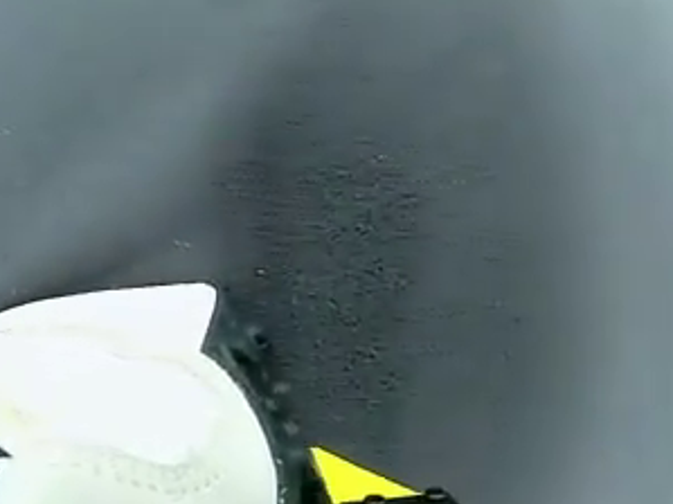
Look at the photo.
Question: Compute the depth of the point at <408, 478> in camera coordinates. A rough figure will do. Answer in a sentence.
Answer: From the lens, the point at <408, 478> is about 147 millimetres away.

Question: How far from the camera would you say the point at <525, 266> is? A rough figure will do. Answer in a sentence.
Answer: From where the picture was taken, the point at <525, 266> is about 158 millimetres away.

Question: Along the viewing direction, how far away is the point at <579, 484>? A rough figure will do. Answer in a sentence.
Answer: Relative to the camera, the point at <579, 484> sits at a depth of 157 millimetres.

Question: Give the depth of the point at <253, 136> relative to the camera. A rough figure will do. Answer in a sentence.
Answer: The point at <253, 136> has a depth from the camera of 148 millimetres.

Question: Tell me the distance from the viewpoint to the point at <424, 390>. A rough figure will do. Answer in a sentence.
Answer: In this image, the depth of the point at <424, 390> is roughly 150 millimetres.

